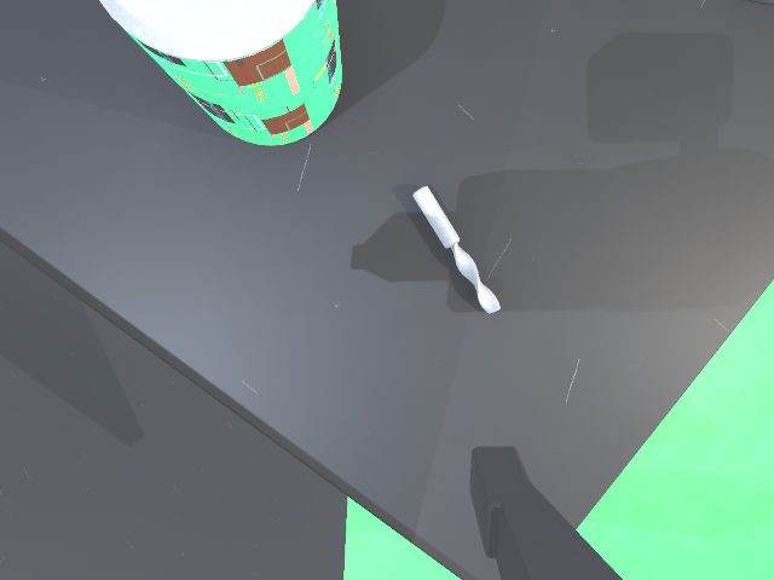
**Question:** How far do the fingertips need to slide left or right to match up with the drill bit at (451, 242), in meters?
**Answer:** 0.063 m to the right

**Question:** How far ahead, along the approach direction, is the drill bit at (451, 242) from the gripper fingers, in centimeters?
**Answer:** about 16.5 cm

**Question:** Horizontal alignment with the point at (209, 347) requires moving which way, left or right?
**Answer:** left

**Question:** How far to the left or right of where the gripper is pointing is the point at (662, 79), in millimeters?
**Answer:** 179 mm to the right

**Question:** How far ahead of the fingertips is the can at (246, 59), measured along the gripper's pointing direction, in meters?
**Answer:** about 0.080 m

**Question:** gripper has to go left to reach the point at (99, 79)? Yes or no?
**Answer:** yes

